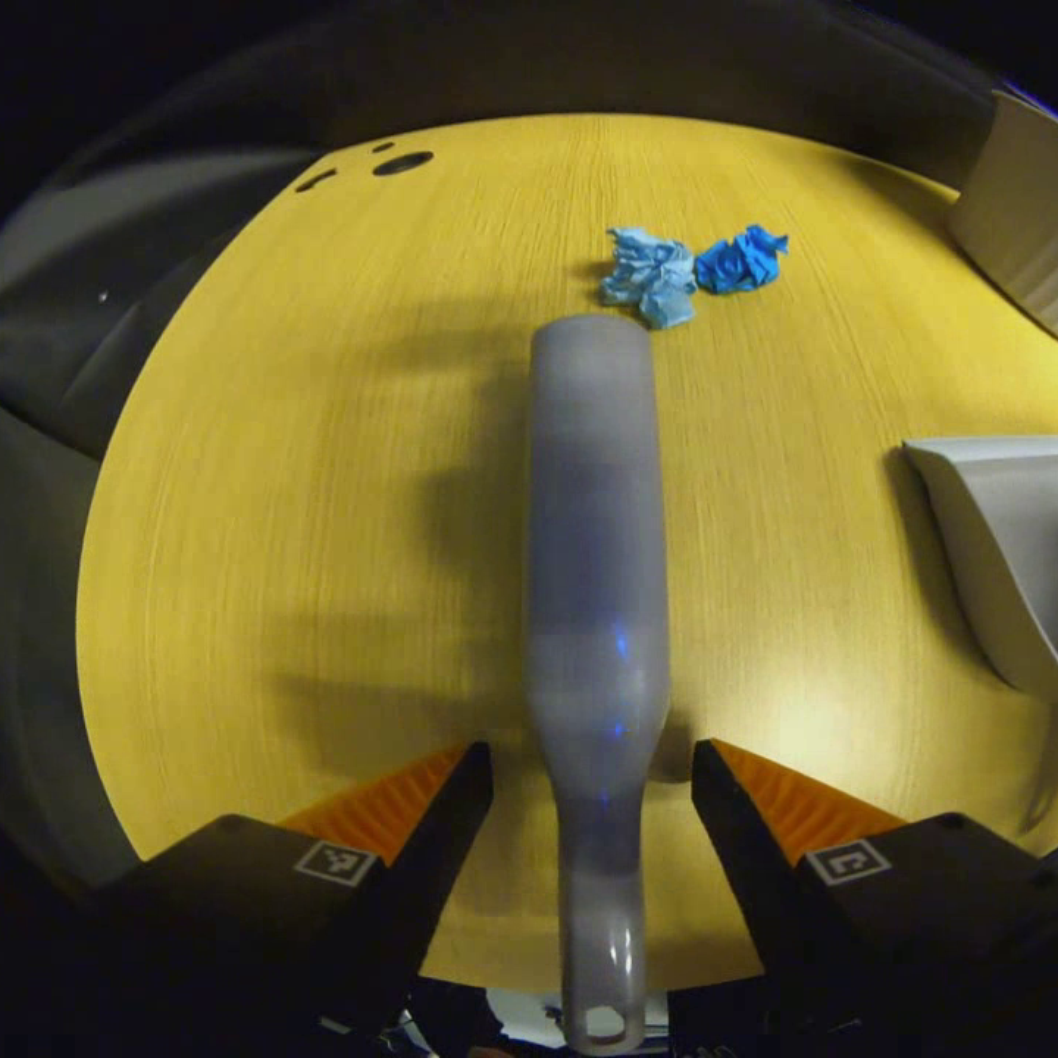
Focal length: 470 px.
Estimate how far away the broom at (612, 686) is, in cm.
11.9
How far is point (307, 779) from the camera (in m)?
0.14
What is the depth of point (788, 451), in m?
0.17
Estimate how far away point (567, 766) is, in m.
0.11
